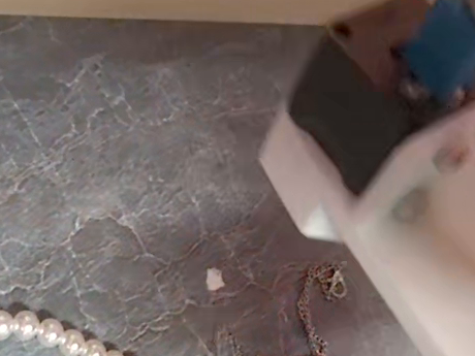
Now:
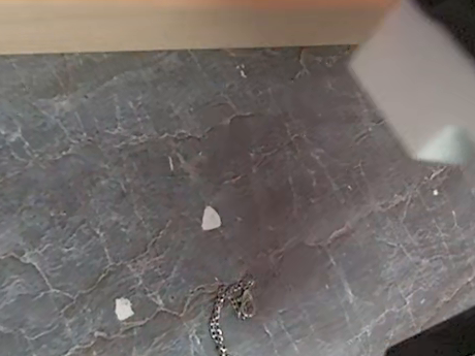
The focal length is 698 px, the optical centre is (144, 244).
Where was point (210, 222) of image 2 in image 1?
hidden
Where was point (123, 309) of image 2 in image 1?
[214, 279]
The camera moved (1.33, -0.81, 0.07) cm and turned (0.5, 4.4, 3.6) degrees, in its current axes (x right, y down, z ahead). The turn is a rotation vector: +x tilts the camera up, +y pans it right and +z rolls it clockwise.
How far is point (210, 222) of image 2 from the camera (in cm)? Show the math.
Same point in image 1: hidden, so can't triangulate
Estimated depth ≈ 25.7 cm
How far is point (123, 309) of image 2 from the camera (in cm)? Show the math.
Same point in image 1: (214, 279)
Lens distortion: small, but non-square pixels can throw off triangulation
Estimated depth ≈ 23.5 cm
